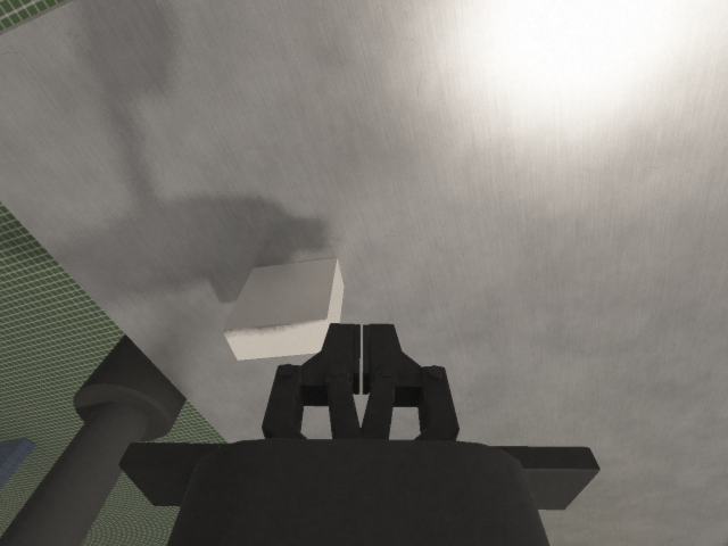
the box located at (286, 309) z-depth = 21 centimeters
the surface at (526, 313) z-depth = 27 centimeters
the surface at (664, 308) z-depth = 27 centimeters
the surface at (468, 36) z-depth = 18 centimeters
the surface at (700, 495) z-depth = 43 centimeters
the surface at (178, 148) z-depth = 21 centimeters
